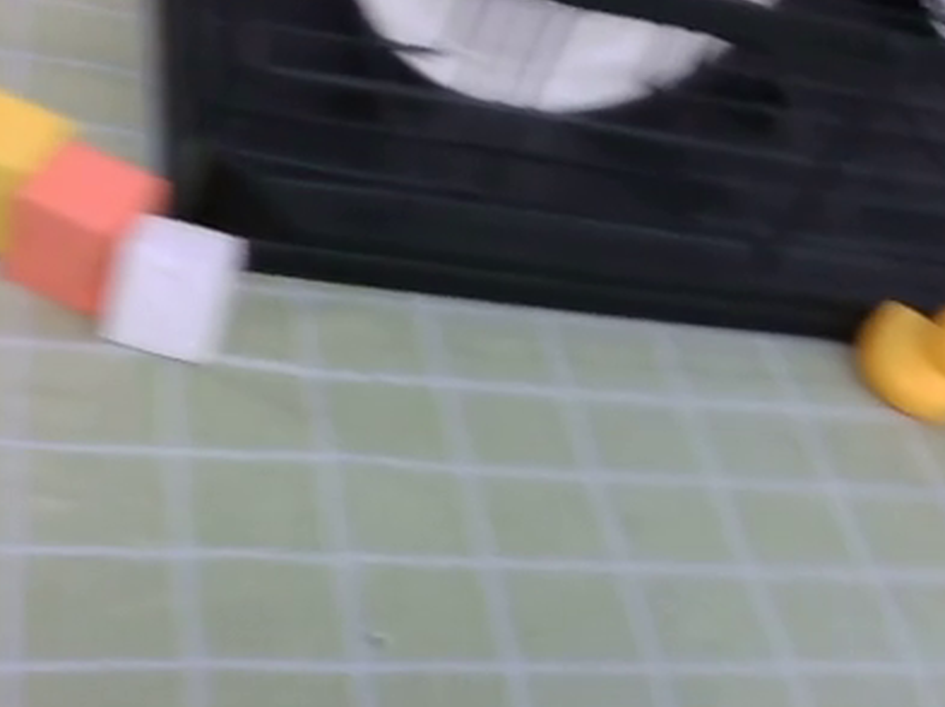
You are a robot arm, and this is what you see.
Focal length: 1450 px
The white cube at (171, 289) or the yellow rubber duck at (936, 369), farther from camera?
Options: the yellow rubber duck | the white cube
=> the yellow rubber duck
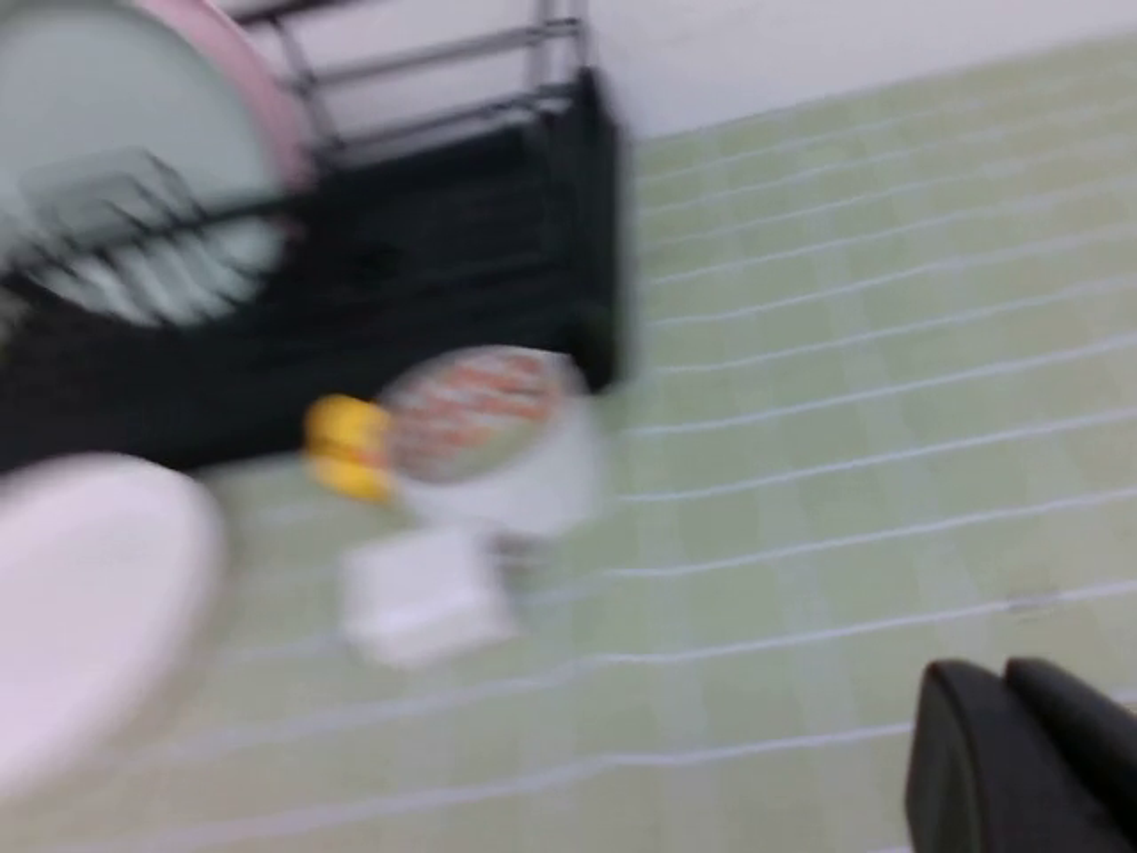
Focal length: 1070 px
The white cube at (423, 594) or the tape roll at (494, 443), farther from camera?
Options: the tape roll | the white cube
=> the tape roll
